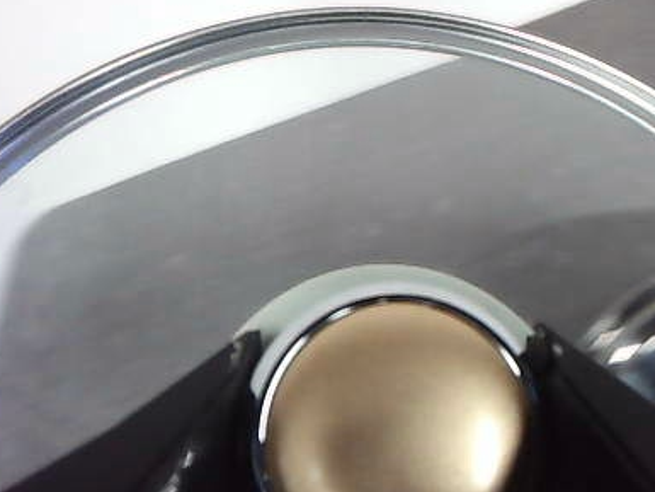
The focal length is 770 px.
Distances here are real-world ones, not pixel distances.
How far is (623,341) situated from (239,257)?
1.317 ft

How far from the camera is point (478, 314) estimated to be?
0.115 m

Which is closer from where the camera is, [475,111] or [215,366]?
[215,366]

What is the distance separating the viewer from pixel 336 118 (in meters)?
0.801

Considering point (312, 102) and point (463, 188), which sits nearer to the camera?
point (463, 188)

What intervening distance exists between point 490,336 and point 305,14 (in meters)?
0.101

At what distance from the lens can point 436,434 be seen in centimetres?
10.3

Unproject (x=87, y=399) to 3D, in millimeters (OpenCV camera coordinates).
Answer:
(-198, 126, 675)

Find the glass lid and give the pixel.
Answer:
(177,179)

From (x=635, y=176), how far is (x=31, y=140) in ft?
1.776

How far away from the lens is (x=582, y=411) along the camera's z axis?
0.327 ft

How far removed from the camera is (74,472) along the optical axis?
0.091 metres

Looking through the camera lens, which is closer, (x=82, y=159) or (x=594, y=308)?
(x=594, y=308)

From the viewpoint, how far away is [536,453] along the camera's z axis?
108 mm

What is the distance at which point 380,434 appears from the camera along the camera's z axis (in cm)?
10.4

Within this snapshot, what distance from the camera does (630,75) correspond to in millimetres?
680

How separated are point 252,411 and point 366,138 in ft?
2.167

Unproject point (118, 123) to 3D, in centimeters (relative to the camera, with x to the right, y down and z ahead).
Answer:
(-21.4, -12.7, 81.0)
